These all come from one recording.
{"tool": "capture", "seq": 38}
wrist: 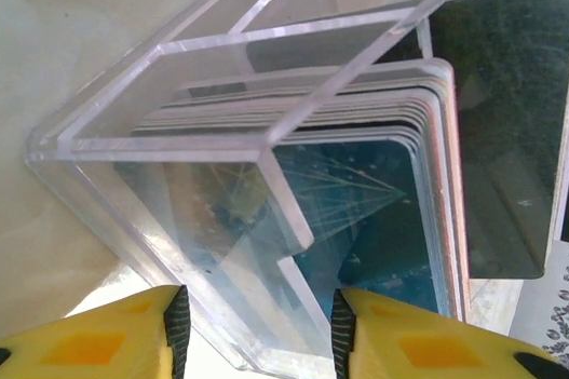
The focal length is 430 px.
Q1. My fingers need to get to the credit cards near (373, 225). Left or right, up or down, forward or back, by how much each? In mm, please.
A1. Right 18 millimetres, up 30 millimetres and back 11 millimetres

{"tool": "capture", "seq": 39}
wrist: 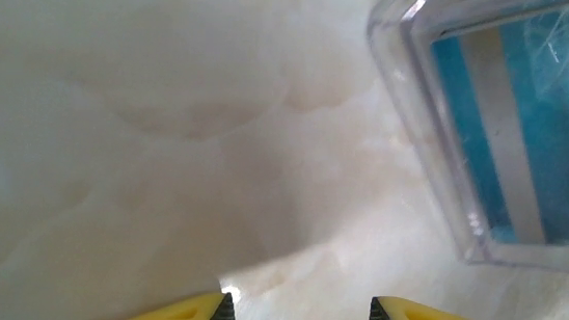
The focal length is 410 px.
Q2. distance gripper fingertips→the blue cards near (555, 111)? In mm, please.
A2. 81 millimetres

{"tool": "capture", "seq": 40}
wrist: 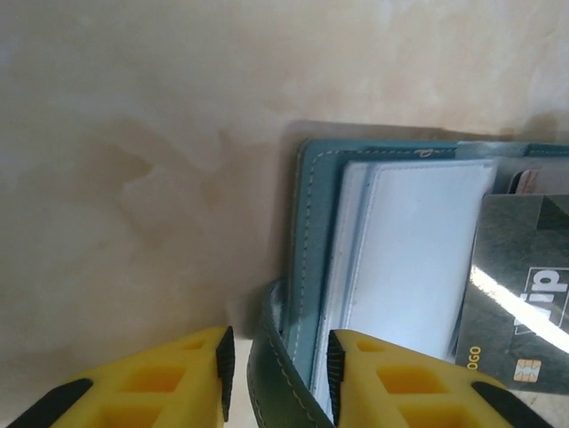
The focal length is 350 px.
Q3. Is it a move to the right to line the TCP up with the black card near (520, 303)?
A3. Yep

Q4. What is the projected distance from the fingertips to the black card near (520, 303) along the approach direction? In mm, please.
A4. 33 millimetres

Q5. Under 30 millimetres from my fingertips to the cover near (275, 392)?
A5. Yep

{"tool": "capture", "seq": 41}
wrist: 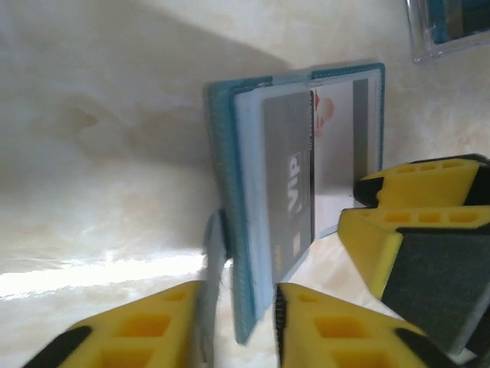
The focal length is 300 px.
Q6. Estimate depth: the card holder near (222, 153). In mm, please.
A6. 104 millimetres

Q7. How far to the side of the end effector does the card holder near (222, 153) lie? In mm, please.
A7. Left 7 millimetres

